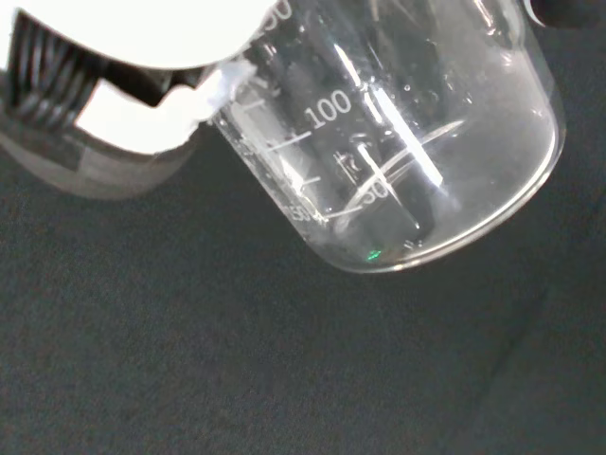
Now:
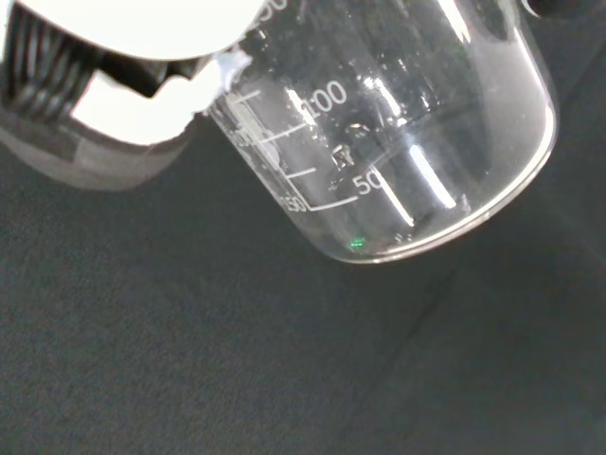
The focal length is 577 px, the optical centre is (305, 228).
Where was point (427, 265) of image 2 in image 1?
[508, 288]
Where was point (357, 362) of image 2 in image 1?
[434, 404]
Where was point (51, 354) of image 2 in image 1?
[89, 400]
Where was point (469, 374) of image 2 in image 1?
[574, 416]
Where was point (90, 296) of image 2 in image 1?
[127, 336]
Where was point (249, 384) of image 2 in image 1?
[309, 431]
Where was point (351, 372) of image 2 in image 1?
[428, 415]
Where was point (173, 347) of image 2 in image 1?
[220, 390]
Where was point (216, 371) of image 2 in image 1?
[270, 416]
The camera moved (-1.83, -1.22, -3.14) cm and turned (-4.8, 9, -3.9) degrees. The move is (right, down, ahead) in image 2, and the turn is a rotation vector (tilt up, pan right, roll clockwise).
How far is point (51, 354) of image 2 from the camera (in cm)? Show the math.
Same point in image 1: (89, 400)
Lens distortion: small
Without the rotation = (89, 400) rotated by (4.8, -9, 3.9) degrees = (-26, 341)
Shift in x = -26 - 51 = -77 px
Pixels from centre = -26 - 305 = -331 px
Depth = (focal length × move right - pixels from centre × move ahead) / shift = (577 × (-1.83) - (-331) × (-3.14)) / (-77) = (-1055.91 - 1039.34) / (-77) = -2095.25 / (-77) = 27.2 cm
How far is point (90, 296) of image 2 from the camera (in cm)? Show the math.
Same point in image 1: (127, 336)
Lens distortion: small
Without the rotation = (127, 336) rotated by (4.8, -9, 3.9) degrees = (19, 276)
Shift in x = 19 - 90 = -71 px
Pixels from centre = 19 - 305 = -286 px
Depth = (focal length × move right - pixels from centre × move ahead) / shift = (577 × (-1.83) - (-286) × (-3.14)) / (-71) = (-1055.91 - 898.04) / (-71) = -1953.95 / (-71) = 27.5 cm
